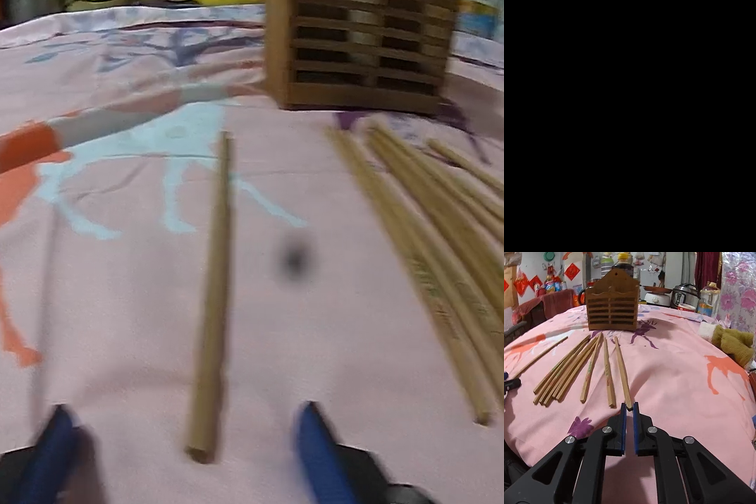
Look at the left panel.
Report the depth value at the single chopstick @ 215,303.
15.6 centimeters

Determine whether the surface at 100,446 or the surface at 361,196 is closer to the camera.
the surface at 100,446

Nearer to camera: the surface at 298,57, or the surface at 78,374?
the surface at 78,374

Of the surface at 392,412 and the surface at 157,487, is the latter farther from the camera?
no

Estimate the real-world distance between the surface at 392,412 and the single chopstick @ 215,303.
7.4 centimeters

